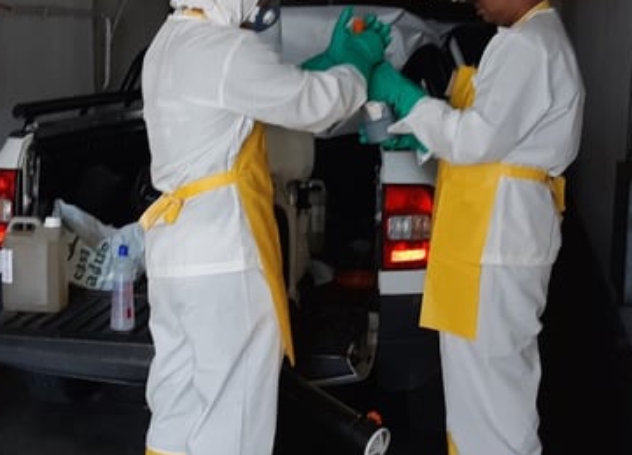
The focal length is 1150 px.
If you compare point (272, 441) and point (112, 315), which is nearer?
point (272, 441)

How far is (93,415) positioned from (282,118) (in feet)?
6.88

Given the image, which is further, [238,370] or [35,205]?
[35,205]

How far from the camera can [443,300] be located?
324 centimetres

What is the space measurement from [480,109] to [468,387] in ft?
2.56

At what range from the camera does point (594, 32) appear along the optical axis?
7849 mm

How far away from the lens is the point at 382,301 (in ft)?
12.0

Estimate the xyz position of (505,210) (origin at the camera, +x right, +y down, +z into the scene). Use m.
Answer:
(0.50, -0.04, 3.09)

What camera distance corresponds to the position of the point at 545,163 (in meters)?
3.10

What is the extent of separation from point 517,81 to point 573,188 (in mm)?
6371

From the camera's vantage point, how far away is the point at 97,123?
4425mm

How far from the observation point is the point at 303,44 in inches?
186

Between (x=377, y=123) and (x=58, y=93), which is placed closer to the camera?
(x=377, y=123)

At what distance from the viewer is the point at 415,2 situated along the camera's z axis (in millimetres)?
7604

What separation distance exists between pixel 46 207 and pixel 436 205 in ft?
4.79

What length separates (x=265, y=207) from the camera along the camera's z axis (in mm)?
2996

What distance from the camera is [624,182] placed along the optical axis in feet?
13.7

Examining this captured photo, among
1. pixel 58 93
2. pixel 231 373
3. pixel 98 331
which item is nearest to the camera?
pixel 231 373

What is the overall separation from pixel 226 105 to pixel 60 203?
1.42m

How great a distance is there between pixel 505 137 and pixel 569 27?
25.8 ft

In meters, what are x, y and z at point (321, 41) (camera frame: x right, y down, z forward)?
(0.02, -0.77, 4.70)

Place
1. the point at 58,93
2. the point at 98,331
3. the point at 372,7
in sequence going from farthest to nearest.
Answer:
the point at 58,93, the point at 372,7, the point at 98,331

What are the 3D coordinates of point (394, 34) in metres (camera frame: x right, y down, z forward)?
(0.33, -0.80, 4.75)
